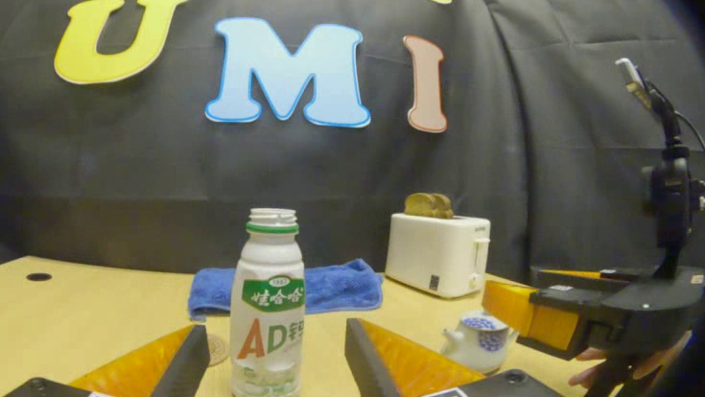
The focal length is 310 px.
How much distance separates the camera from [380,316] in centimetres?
49.5

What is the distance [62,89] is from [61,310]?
616 mm

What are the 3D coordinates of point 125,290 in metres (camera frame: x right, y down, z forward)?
(-0.421, 0.208, 0.454)

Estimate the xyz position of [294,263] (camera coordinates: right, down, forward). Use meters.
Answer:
(-0.041, 0.055, 0.223)

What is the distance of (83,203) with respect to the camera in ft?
1.75

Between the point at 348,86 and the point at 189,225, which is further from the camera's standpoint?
the point at 348,86

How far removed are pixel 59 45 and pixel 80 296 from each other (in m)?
0.74

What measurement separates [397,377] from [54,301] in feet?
1.84

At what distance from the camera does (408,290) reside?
0.67 m

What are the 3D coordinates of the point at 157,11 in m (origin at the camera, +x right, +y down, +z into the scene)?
(-0.451, -0.551, 0.531)

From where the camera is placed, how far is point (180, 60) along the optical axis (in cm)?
57.8

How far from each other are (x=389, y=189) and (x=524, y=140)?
21.78 inches

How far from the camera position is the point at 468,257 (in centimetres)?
60.5

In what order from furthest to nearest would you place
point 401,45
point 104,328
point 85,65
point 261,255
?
point 401,45
point 85,65
point 104,328
point 261,255

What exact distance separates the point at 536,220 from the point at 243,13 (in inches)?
42.17

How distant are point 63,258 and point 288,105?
733 mm

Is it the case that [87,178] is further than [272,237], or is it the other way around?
[87,178]

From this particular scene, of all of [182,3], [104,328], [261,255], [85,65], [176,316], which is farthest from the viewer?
[182,3]

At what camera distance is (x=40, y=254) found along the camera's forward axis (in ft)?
1.61

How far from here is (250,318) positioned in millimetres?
208

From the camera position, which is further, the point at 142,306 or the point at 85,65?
the point at 85,65

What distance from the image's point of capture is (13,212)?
0.45m

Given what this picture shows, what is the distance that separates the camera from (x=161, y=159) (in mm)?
591
